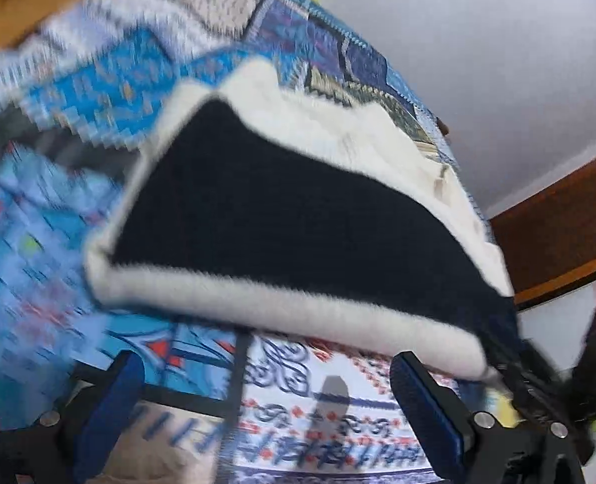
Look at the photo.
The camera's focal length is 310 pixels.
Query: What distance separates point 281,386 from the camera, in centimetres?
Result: roughly 12.0 cm
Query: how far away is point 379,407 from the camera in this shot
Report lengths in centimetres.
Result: roughly 13.3 cm
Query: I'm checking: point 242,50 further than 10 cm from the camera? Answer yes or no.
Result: yes
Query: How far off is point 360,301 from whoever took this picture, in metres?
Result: roughly 0.140 m
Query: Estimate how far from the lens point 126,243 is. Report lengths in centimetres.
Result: roughly 11.1 cm
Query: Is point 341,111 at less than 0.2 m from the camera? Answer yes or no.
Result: no
